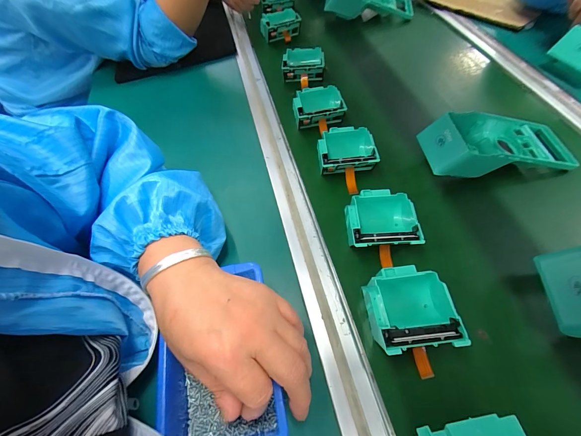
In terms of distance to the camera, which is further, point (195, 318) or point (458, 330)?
point (458, 330)

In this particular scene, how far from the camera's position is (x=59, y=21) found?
18.62 inches

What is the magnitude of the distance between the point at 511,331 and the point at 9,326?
0.41 m

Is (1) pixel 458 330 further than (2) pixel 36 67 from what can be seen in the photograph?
No

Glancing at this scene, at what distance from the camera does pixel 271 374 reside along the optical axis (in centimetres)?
20.3

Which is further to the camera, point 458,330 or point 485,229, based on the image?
point 485,229

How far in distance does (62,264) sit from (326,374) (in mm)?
239

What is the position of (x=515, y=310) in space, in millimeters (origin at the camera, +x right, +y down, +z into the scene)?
(234, 96, 294)

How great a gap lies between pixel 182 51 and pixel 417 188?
19.17 inches

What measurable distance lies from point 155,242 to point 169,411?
148mm

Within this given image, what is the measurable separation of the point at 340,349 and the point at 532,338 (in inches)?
7.44

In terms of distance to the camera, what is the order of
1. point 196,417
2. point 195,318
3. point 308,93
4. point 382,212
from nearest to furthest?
point 195,318 < point 196,417 < point 382,212 < point 308,93

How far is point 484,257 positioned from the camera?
0.33 meters

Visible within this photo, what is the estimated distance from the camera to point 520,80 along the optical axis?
48.1 centimetres

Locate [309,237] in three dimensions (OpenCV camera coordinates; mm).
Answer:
(23, 23, 344)

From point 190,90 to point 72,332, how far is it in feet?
1.62

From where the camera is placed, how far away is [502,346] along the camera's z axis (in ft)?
0.90

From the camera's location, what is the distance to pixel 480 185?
0.38 m

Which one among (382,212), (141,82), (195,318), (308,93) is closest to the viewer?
(195,318)

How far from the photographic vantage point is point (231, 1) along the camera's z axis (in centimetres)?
61.5

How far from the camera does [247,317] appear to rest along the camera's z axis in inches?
8.20

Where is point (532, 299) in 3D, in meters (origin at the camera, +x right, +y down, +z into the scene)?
(0.254, 0.085, 0.298)

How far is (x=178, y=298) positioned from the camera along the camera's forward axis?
0.22 metres
